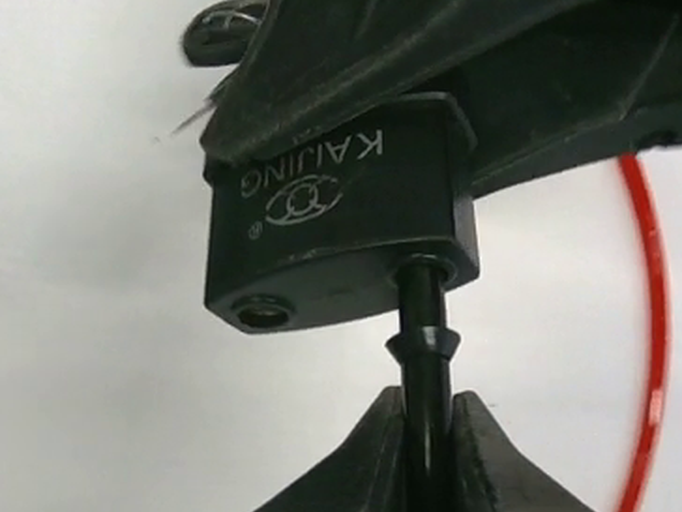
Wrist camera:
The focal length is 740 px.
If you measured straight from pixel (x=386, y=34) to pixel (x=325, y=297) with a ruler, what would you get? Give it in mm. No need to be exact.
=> Roughly 49 millimetres.
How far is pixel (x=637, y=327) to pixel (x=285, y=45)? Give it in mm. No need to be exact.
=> Approximately 387 millimetres.
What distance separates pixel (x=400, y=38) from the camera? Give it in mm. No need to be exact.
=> Estimated at 126 millimetres.
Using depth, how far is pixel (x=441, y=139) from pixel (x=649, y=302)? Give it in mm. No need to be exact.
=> Approximately 382 millimetres.
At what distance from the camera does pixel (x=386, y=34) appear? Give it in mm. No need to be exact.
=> It's about 127 millimetres away.
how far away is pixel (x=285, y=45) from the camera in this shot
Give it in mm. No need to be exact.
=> Roughly 142 millimetres.
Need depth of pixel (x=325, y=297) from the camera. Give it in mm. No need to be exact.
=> The depth is 142 millimetres.
